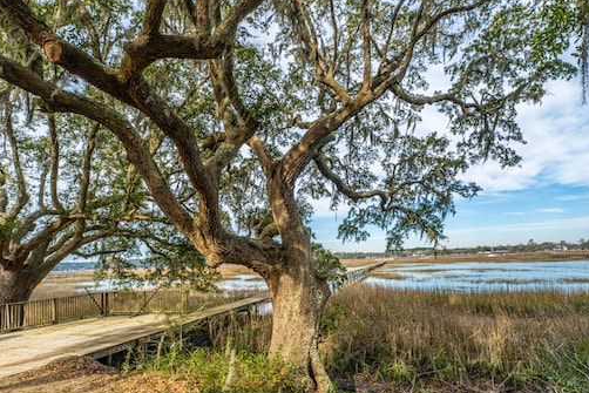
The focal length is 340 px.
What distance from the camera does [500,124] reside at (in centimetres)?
709

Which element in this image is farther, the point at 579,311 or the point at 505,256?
the point at 505,256

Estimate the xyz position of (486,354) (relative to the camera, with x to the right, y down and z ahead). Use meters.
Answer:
(4.06, 3.32, 7.04)

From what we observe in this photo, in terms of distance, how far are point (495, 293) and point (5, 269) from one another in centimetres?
1653

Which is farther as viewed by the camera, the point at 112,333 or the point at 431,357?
the point at 112,333

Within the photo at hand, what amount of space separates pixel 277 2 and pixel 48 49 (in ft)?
14.0

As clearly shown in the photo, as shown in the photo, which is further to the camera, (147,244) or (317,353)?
(147,244)

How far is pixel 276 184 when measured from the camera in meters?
6.03

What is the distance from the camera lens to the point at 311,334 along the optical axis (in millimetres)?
5635

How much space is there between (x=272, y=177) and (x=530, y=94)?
5481 mm

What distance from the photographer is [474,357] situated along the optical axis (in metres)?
7.24

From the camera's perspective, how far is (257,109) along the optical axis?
618 centimetres

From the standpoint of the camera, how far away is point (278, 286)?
5917 mm

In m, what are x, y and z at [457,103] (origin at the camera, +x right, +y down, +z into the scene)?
(3.56, -2.03, 7.10)

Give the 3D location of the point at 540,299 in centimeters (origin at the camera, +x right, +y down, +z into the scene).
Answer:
(875, 366, 1164)

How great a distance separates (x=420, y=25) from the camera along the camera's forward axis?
7176 mm

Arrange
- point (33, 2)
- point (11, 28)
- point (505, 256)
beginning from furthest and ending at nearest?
point (505, 256), point (33, 2), point (11, 28)

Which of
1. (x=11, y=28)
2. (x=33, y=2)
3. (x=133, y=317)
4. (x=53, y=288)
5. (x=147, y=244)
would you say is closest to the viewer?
(x=11, y=28)

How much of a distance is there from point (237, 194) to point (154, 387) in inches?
193

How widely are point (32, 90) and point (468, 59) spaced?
7235mm

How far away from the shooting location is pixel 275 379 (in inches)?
195

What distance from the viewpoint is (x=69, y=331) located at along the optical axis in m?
9.71

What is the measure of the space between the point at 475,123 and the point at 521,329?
5.17 metres
